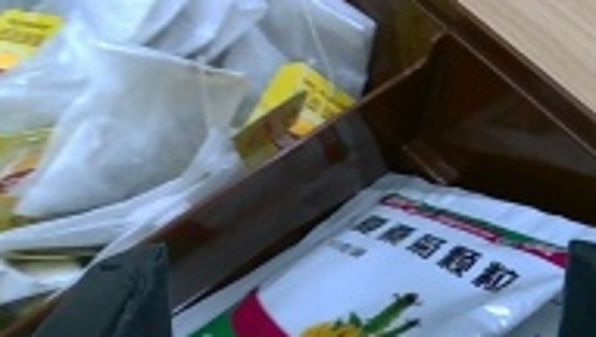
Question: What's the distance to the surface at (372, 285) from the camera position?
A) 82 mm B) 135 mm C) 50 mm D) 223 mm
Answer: B

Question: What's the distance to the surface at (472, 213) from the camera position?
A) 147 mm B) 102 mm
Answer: A

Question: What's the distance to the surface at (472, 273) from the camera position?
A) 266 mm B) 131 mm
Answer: B

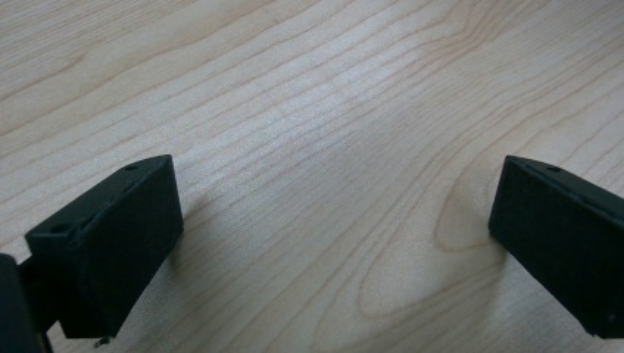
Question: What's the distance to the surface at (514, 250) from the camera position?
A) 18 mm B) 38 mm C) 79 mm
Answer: C

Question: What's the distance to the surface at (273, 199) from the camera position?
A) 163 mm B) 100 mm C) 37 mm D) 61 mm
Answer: B

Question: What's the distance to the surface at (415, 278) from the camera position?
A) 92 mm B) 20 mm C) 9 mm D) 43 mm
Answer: A

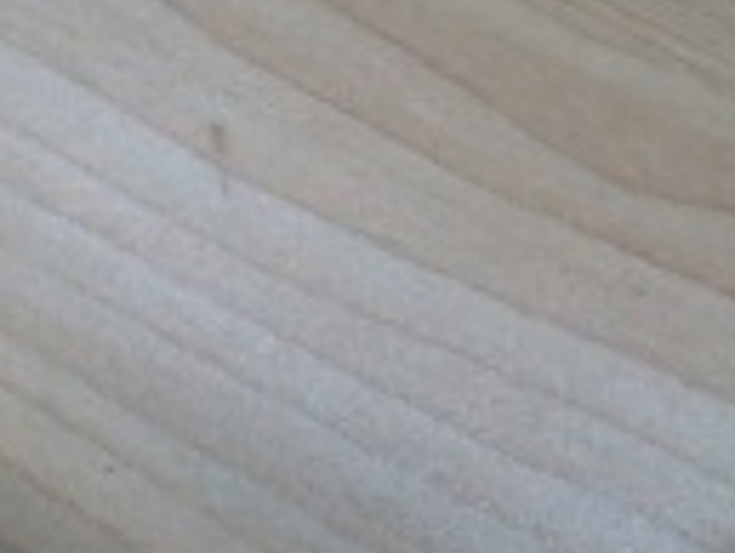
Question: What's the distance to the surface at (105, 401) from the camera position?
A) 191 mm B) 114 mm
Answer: B

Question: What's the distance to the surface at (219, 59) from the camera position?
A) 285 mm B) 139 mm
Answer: B

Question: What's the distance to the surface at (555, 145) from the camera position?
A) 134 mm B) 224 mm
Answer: A

